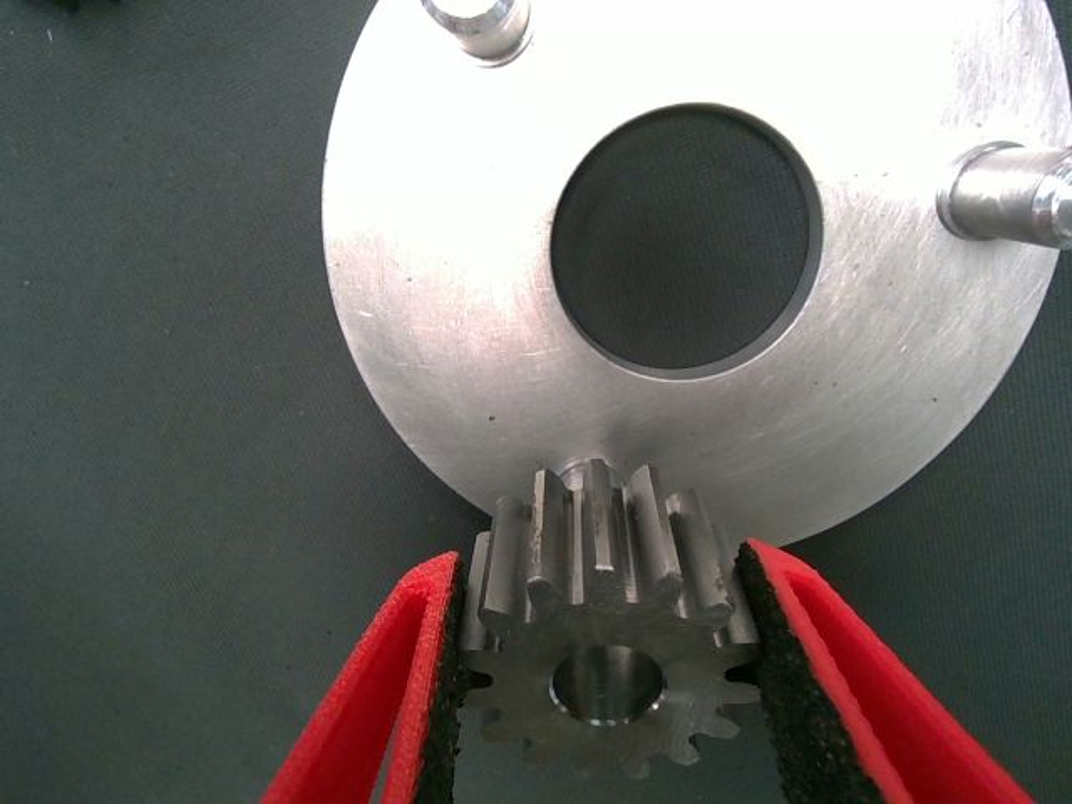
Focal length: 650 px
| breadth of the dark-grey planetary gear | 38 mm |
| the silver disc @ column 456, row 151 to the dark-grey planetary gear @ column 608, row 620 dist | 83 mm |
| the dark-grey planetary gear z distance from camera | 81 mm |
